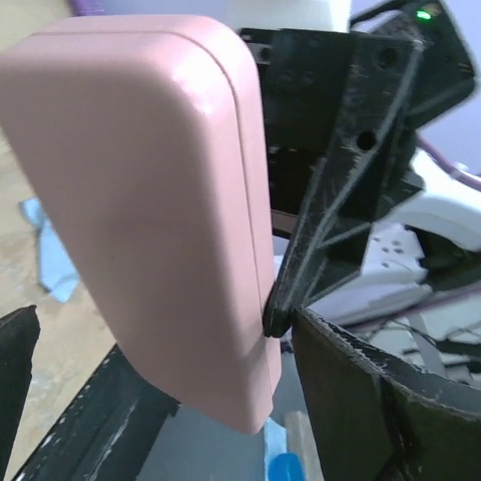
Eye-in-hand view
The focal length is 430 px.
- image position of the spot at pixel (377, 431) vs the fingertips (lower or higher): lower
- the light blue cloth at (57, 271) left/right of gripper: left
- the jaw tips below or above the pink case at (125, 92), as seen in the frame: below
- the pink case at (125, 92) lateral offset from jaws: left 0.5 centimeters
